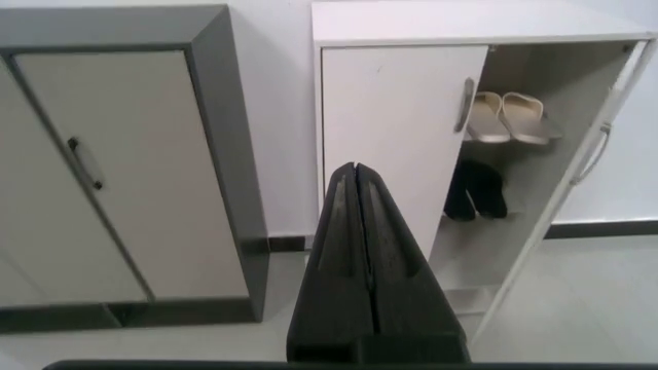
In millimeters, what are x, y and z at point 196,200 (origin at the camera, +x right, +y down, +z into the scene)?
(-239, 22, 630)

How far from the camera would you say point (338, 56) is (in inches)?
18.43

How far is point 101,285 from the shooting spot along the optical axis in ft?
2.632

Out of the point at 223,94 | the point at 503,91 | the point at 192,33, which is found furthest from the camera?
the point at 503,91

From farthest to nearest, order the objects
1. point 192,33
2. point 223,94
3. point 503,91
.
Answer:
point 503,91 > point 223,94 > point 192,33

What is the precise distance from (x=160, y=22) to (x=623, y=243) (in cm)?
143.8

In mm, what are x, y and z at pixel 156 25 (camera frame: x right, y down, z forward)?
(-267, -258, 534)

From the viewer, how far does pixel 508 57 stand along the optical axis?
0.745 m

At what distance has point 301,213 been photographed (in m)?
1.031

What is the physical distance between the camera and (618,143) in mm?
956

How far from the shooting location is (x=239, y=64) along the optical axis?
2.426 feet

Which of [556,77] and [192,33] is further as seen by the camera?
[556,77]

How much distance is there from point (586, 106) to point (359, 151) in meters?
0.405

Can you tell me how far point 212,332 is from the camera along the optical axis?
92.2cm

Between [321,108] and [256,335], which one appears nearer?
[321,108]

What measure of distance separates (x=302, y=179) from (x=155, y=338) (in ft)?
1.910

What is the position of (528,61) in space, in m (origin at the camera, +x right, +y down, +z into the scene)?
(0.446, -0.281, 0.742)

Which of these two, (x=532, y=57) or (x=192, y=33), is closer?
(x=192, y=33)

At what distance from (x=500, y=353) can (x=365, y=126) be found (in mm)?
733

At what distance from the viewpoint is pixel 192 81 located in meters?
0.487

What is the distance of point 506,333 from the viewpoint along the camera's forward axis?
2.989 feet

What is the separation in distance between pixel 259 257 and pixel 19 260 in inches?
20.69

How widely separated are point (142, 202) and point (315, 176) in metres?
0.440
